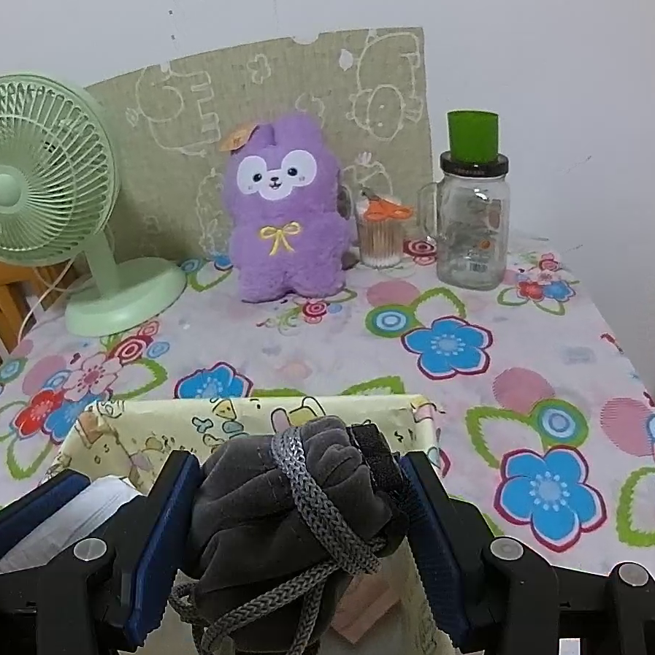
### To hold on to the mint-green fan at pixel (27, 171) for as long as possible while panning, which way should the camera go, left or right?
Left

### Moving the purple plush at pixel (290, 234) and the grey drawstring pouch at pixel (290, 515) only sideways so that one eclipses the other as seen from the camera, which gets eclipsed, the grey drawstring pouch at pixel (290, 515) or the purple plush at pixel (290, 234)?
The purple plush

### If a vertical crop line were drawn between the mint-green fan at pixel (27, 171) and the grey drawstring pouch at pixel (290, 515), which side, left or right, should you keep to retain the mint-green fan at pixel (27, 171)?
Left

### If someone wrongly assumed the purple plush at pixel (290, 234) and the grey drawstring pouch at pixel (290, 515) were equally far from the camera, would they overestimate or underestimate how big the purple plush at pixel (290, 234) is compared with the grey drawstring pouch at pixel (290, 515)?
Underestimate

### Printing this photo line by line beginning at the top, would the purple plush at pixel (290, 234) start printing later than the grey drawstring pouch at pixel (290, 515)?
No

